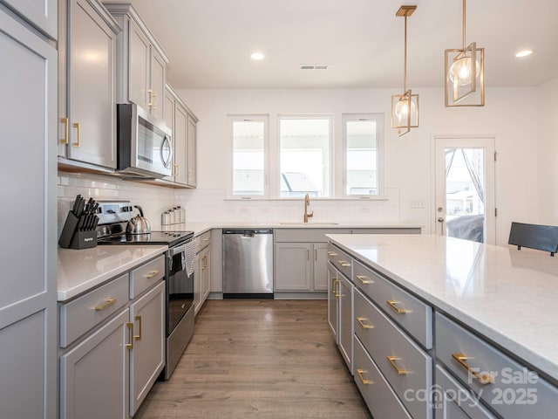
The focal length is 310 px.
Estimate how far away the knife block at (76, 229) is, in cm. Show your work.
Opposite edges: (59, 237), (97, 237)
Real span ≈ 21.8 cm
Span in the image = 97 - 59 = 38 px
Depth = focal length * real span / span in the image = 310 * 21.8 / 38 = 177.8 cm
